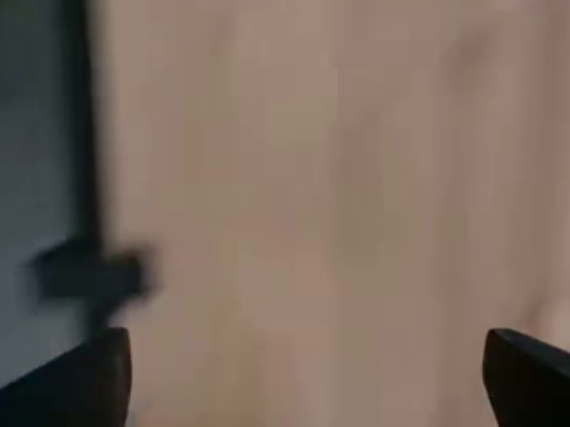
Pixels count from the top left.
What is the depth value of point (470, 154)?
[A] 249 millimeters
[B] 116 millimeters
A
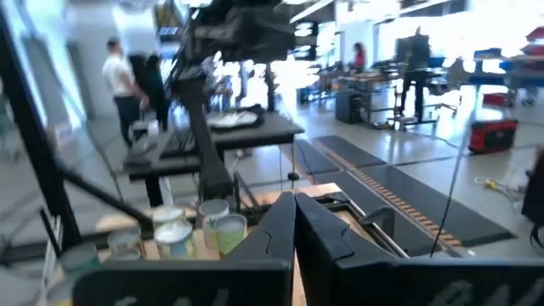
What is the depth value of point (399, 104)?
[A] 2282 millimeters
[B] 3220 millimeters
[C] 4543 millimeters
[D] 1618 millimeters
C
